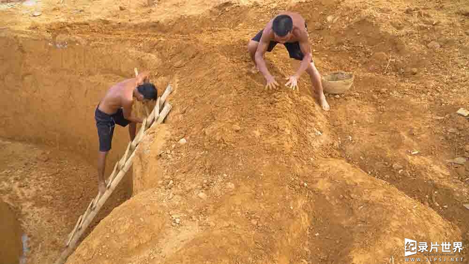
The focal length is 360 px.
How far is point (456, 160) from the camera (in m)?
3.236
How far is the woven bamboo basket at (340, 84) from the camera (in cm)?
401.2
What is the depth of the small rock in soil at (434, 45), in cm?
456.2
